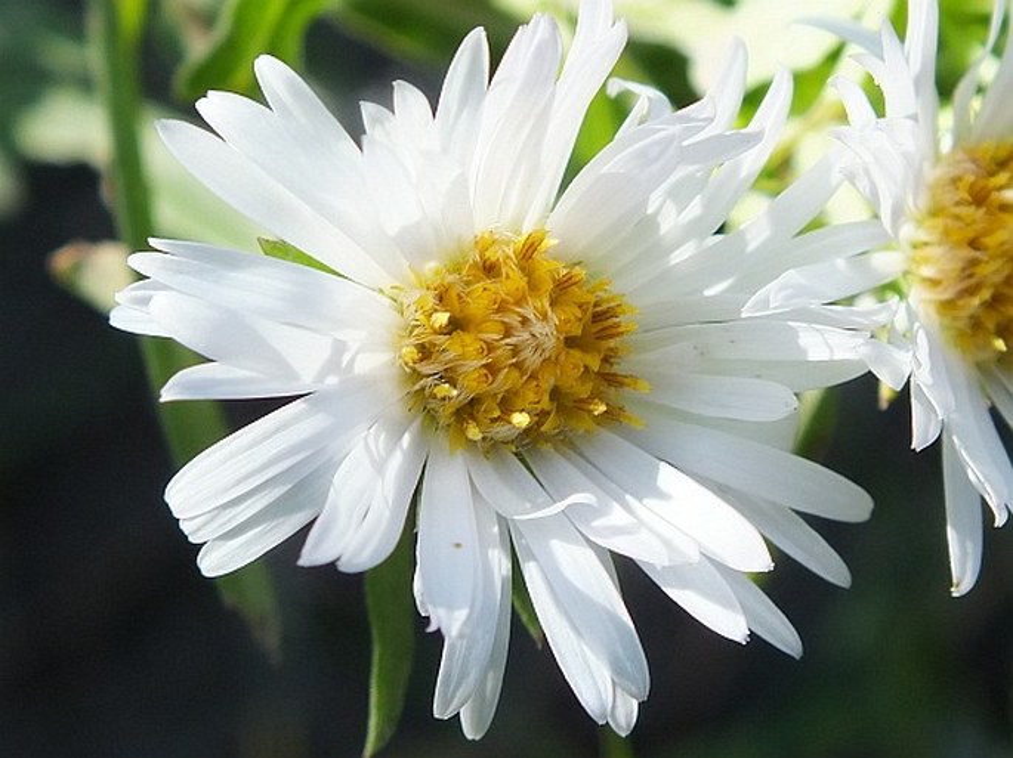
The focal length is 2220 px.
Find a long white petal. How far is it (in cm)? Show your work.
Pixel: (756, 470)
Edges: (632, 432), (871, 509)
Span in the image = √((871 − 632)² + (509 − 432)²) = 251 px
Physical span ≈ 1.1 cm
Depth = focal length × physical span ÷ span in the image = 2220 × 1.1 ÷ 251 = 9.7 cm
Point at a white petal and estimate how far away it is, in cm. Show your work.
Pixel: (266, 287)
Edges: (130, 257), (394, 319)
Span in the image = √((394 − 130)² + (319 − 257)²) = 271 px
Physical span ≈ 1.1 cm
Depth = focal length × physical span ÷ span in the image = 2220 × 1.1 ÷ 271 = 9.0 cm
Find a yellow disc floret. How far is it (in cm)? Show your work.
Pixel: (515, 346)
Edges: (402, 313), (645, 384)
Span in the image = √((645 − 402)² + (384 − 313)²) = 253 px
Physical span ≈ 1.2 cm
Depth = focal length × physical span ÷ span in the image = 2220 × 1.2 ÷ 253 = 10.5 cm
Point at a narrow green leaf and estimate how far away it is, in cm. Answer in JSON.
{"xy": [525, 606], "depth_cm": 9.8}
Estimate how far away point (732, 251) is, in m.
0.10
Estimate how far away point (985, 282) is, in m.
0.11
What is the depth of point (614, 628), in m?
0.10
